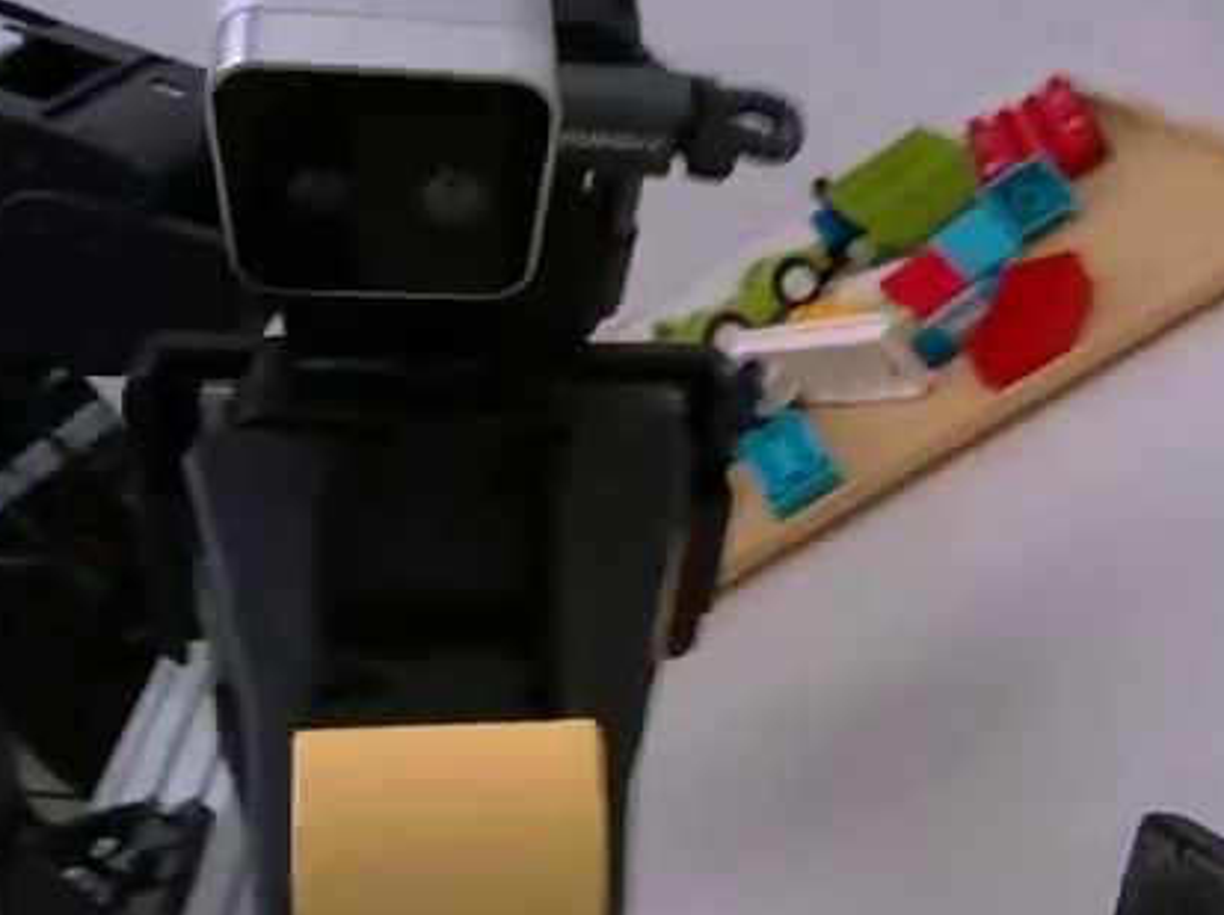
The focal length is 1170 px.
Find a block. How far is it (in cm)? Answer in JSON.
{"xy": [454, 851], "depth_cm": 11.7}
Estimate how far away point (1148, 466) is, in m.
0.40
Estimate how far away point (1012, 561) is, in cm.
40.6
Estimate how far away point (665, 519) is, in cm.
16.9
